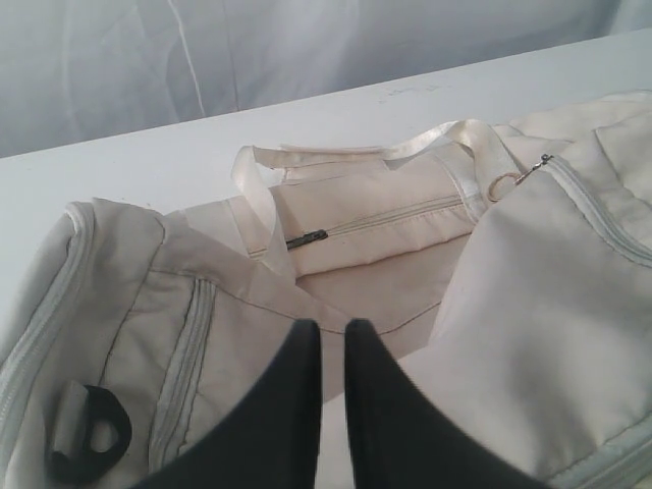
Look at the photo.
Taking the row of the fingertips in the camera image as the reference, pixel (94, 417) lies below it.
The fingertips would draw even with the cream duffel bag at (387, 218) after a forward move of 12.9 in.
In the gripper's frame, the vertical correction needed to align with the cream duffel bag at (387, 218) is 3.4 in down.
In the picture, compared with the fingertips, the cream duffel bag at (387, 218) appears higher.
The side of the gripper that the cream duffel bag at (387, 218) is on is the right.
